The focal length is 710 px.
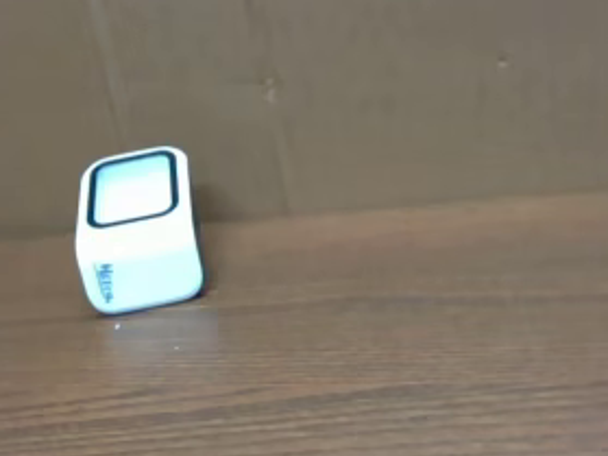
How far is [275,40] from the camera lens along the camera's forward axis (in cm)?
59.8

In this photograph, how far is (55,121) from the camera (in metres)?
0.67

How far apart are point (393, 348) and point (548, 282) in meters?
0.12

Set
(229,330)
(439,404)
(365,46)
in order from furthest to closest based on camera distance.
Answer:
(365,46) → (229,330) → (439,404)

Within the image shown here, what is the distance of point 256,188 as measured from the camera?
661 millimetres

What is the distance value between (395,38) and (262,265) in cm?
21.3

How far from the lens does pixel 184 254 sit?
1.715 ft

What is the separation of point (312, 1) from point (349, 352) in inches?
11.61

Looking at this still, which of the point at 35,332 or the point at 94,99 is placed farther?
the point at 94,99

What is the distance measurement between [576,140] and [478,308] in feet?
0.67

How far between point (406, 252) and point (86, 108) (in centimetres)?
32.8

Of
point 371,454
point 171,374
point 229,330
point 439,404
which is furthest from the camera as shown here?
point 229,330

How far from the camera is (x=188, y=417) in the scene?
1.342 ft

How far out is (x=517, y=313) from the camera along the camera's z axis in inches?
17.94

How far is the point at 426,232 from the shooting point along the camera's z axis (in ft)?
1.91

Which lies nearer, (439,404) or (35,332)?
(439,404)

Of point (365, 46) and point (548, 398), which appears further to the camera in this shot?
point (365, 46)

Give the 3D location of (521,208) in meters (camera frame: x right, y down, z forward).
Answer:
(0.180, -0.016, 0.593)

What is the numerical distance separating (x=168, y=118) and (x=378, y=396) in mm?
355

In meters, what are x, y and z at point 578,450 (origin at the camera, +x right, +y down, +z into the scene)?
(0.132, 0.107, 0.340)

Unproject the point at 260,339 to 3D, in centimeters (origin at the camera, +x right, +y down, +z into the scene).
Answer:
(-3.0, 7.5, 47.7)

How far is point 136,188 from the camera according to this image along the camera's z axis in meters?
0.56

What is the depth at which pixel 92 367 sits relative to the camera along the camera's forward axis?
1.559 feet
